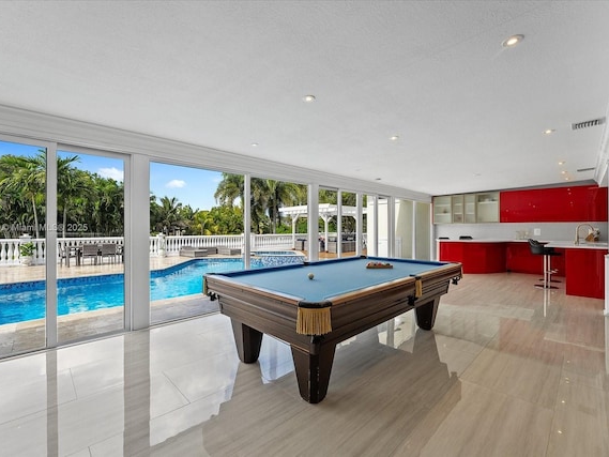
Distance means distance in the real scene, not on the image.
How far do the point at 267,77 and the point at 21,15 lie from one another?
4.82ft

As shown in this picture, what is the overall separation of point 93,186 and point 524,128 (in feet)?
17.1

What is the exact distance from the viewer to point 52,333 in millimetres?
3095

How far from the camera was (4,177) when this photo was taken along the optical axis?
118 inches

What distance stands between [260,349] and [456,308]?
129 inches

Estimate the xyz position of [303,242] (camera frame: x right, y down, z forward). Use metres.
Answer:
(-0.04, 0.37, 7.90)

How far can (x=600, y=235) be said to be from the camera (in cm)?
743

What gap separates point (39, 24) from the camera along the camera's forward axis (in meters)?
1.66

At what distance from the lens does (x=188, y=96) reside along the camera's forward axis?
2.64 metres

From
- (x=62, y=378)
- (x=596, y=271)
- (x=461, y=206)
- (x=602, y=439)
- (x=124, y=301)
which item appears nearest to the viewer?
(x=602, y=439)

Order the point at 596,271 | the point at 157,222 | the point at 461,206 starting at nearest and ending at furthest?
the point at 157,222
the point at 596,271
the point at 461,206

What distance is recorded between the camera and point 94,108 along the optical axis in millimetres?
2843

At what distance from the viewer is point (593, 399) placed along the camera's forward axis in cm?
227

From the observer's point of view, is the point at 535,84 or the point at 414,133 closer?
the point at 535,84

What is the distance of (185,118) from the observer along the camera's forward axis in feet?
10.3

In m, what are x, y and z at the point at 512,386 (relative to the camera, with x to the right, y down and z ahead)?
(1.66, 1.27, 2.46)

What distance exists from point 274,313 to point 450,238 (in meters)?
9.26

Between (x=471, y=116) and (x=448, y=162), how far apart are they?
7.39 ft

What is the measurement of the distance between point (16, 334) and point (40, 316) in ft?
0.98

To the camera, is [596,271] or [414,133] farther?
[596,271]

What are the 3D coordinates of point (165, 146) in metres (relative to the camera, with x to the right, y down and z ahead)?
(-1.86, -1.10, 3.90)

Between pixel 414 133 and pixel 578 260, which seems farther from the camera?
pixel 578 260

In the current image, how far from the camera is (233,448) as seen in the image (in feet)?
5.69
